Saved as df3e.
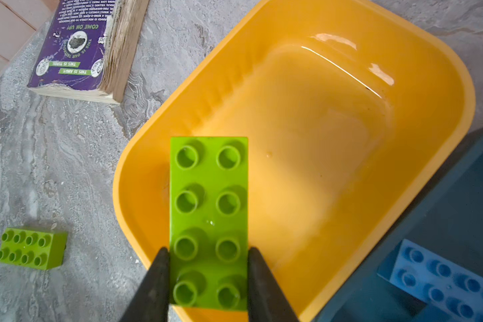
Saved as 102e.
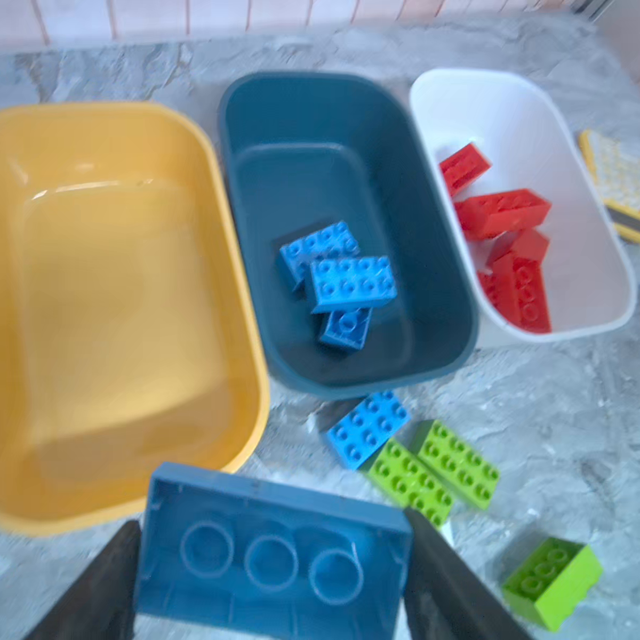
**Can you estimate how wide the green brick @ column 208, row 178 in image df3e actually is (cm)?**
about 3.0 centimeters

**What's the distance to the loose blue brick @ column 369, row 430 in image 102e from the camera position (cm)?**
about 26.7 centimeters

